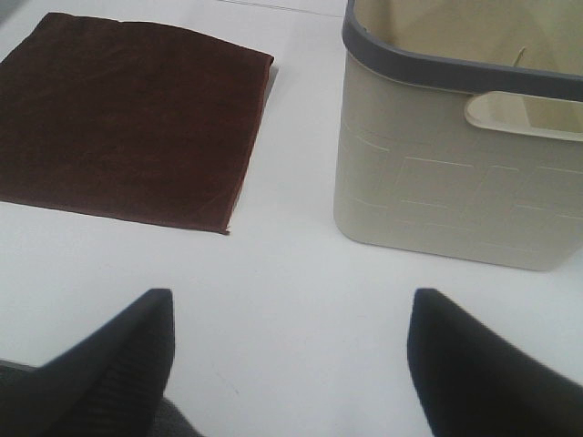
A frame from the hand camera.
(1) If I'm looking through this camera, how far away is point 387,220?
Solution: I'd say 0.381 m.
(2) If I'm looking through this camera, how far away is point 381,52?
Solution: I'd say 0.260 m.
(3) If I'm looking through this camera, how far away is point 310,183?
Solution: I'd say 0.467 m.
